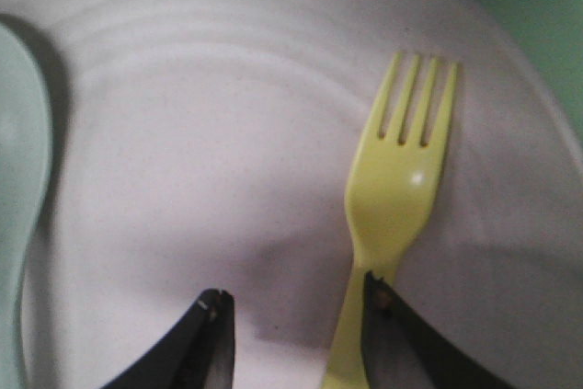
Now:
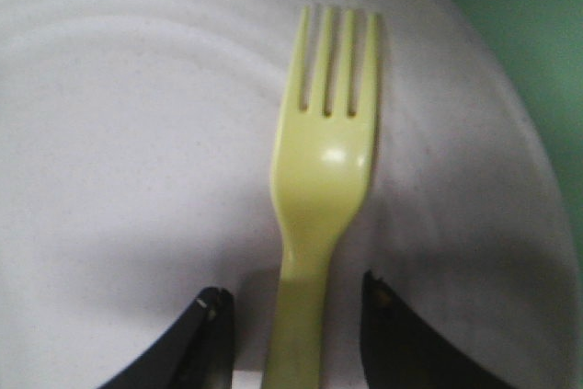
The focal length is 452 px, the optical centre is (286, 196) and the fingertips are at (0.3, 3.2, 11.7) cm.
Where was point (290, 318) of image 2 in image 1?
[355, 315]
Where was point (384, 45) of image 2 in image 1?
[460, 89]
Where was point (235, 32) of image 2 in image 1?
[326, 67]
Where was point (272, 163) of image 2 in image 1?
[348, 180]
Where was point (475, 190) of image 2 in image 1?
[527, 216]
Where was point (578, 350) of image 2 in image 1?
out of view
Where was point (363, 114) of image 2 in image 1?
[434, 145]
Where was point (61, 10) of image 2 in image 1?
[176, 35]
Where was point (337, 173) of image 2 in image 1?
[407, 192]
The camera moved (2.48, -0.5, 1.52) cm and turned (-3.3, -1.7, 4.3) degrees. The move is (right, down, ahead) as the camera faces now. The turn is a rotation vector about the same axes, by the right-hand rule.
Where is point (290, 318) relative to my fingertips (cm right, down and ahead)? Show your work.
In image 1: (355, 315)
Lens distortion: small
With the camera's turn undone = (355, 315) rotated by (3.3, 1.7, -4.3) degrees = (375, 282)
Parallax in x = 375 - 290 = 85 px
Pixels from centre = 375 - 286 = 89 px
Depth = (focal length · move right - pixels from centre · move ahead) / parallax = (452 · 2.48 - 89 · 1.52) / 85 = (1120.96 - 135.28) / 85 = 985.68 / 85 = 11.6 cm
Right of the camera = (x - centre x) · depth / focal length = (290 - 286) · 11.6 / 452 = 0.1 cm
Down from the camera = (y - centre y) · depth / focal length = (318 - 196) · 11.6 / 452 = 3.1 cm
Offset = (right, down, depth) - fingertips = (0.1, 3.1, 11.6) - (0.3, 3.2, 11.7) = (-0.2, -0.1, -0.1) cm
Is that point where the fingertips would close? yes
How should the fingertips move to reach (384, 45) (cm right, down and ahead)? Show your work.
In image 1: (460, 89)
Lens distortion: small
With the camera's turn undone = (460, 89) rotated by (3.3, 1.7, -4.3) degrees = (469, 46)
Parallax in x = 469 - 384 = 85 px
Pixels from centre = 469 - 286 = 183 px
Depth = (focal length · move right - pixels from centre · move ahead) / parallax = (452 · 2.48 - 183 · 1.52) / 85 = (1120.96 - 278.16) / 85 = 842.8 / 85 = 9.9 cm
Right of the camera = (x - centre x) · depth / focal length = (384 - 286) · 9.9 / 452 = 2.1 cm
Down from the camera = (y - centre y) · depth / focal length = (45 - 196) · 9.9 / 452 = -3.3 cm
Offset = (right, down, depth) - fingertips = (2.1, -3.3, 9.9) - (0.3, 3.2, 11.7) = (1.8, -6.5, -1.8) cm
Is that point where the fingertips would close? no
